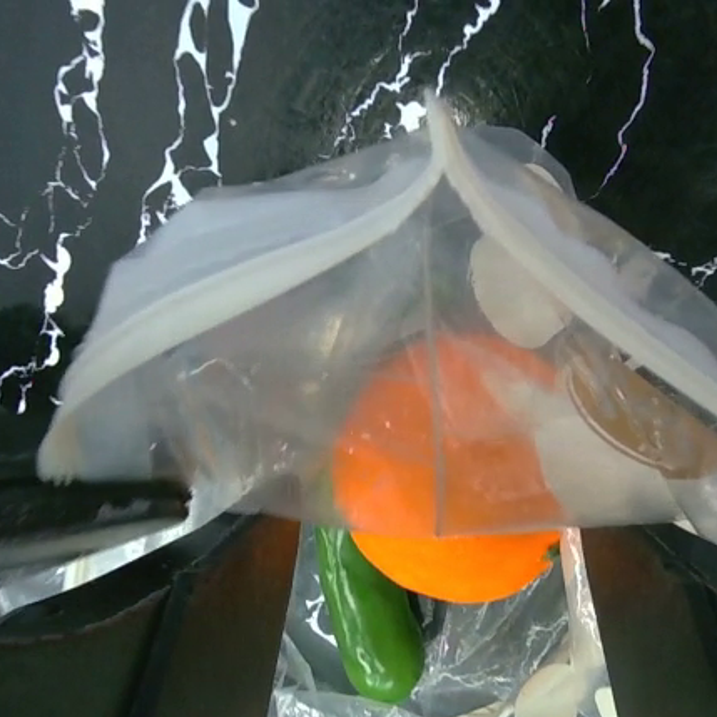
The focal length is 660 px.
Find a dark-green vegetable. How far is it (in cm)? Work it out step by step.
Location: (368, 624)
Endpoints: (332, 623), (412, 600)
Apparent size = sqrt((412 - 332)**2 + (623 - 600)**2) = 83 px
Physical size ~ 3.0 cm
Distance from the camera = focal length * physical size / apparent size = 660 * 3.0 / 83 = 23.9 cm
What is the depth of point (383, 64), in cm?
20.3
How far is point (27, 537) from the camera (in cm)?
8.2
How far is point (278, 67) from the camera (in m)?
0.211
